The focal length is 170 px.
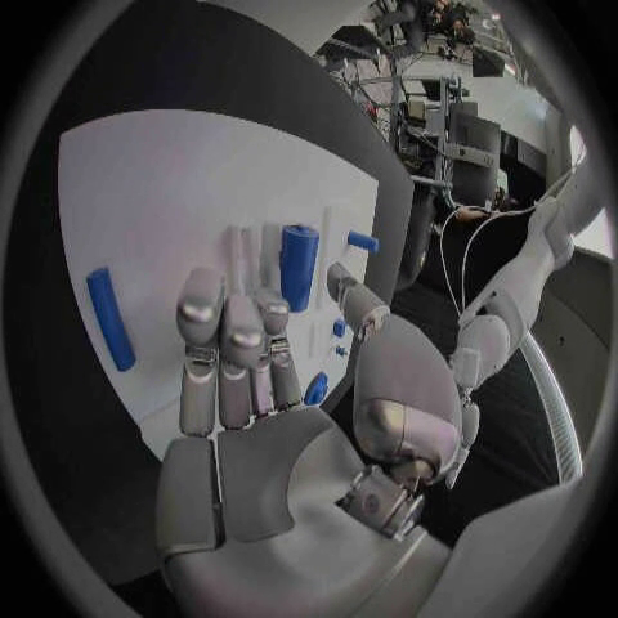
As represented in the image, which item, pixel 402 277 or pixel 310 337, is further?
pixel 402 277

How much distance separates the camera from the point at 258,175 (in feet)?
0.366

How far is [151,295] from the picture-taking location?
0.084m

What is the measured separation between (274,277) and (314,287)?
63 millimetres

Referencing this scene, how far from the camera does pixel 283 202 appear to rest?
137mm

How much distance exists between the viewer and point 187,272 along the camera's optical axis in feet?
0.326

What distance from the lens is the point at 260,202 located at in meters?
0.122

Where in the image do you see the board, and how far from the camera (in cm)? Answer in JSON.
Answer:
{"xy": [195, 180], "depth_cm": 8.3}

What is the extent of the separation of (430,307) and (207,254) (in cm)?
283.5

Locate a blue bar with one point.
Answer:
(110,318)

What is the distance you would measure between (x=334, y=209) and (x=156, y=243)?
17.7 centimetres

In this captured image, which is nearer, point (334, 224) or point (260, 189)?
point (260, 189)

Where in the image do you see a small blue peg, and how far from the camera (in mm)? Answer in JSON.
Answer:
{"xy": [361, 240], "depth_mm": 211}

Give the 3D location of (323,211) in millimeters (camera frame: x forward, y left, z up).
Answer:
(177, -21, 84)

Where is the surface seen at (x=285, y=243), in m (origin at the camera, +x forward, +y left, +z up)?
(0.131, 0.015, 0.040)

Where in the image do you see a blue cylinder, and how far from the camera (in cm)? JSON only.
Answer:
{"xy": [298, 264], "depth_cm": 13.5}

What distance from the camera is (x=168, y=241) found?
3.27 inches

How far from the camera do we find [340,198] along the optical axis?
191 millimetres

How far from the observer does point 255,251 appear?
5.23 inches

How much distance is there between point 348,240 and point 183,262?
199 mm

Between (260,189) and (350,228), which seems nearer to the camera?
(260,189)
